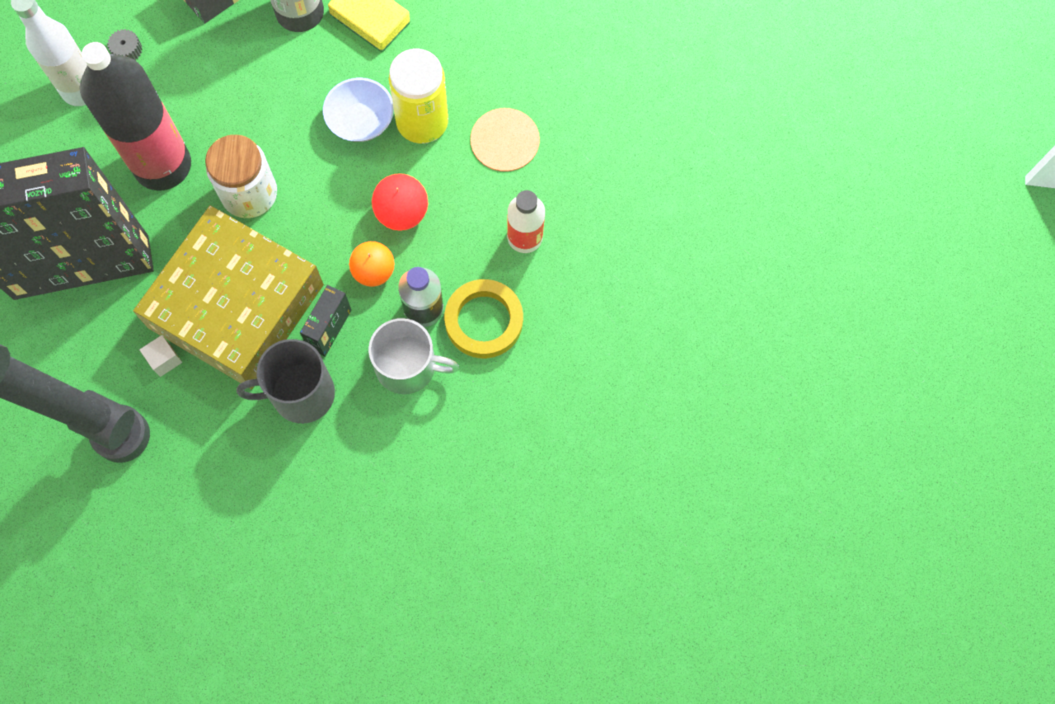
The distance from the bottle at 53,50 to the box at 64,226 is 0.30m.
distance from the spot at pixel 21,418 to the coaster at 504,139 is roughly 0.80m
Comparing the box at 64,226 with the coaster at 504,139, the nearer to the camera is the box.
Looking through the camera, the bottle at 53,50 is about 1.68m away.
The spot at pixel 316,339 appears at a camera distance of 1.64m.
The spot at pixel 49,283 and the spot at pixel 985,151 sit about 1.39m from each other.
Seen from the camera, the spot at pixel 49,283 lies at a depth of 1.70m.
Between the spot at pixel 57,148 and the spot at pixel 152,330, the distance is 0.33m.
